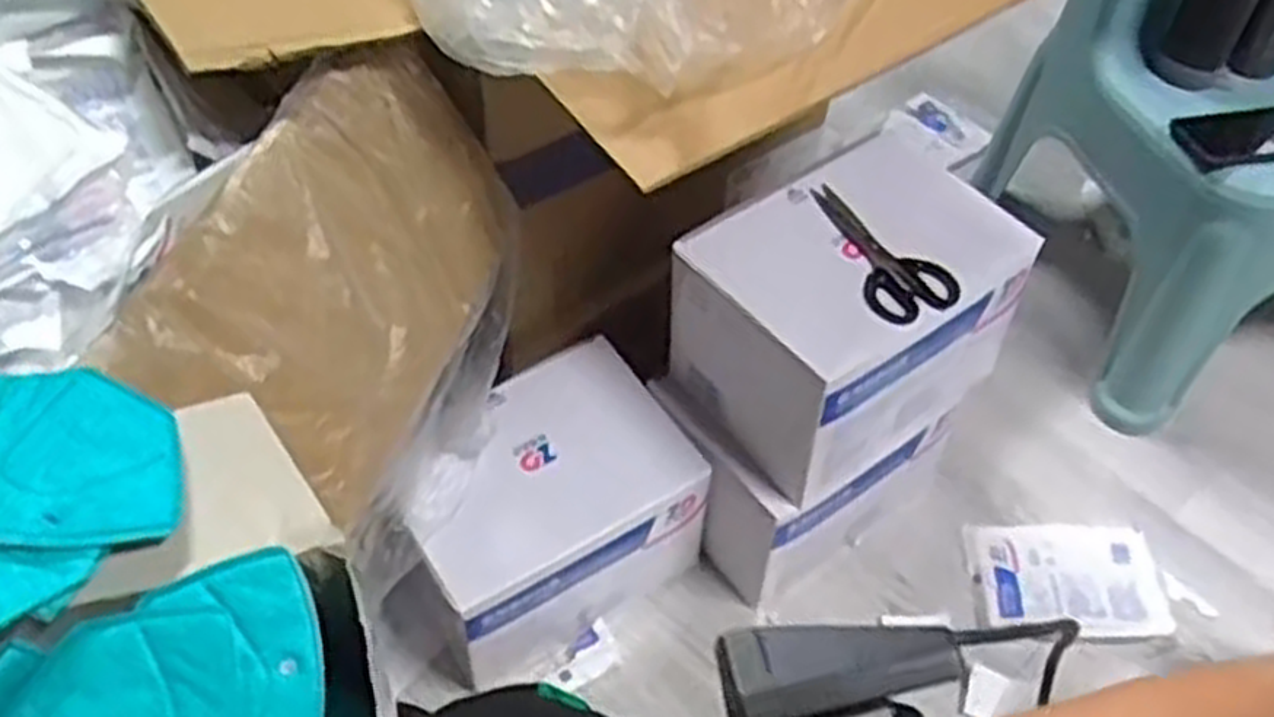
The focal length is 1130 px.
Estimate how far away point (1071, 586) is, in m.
1.196
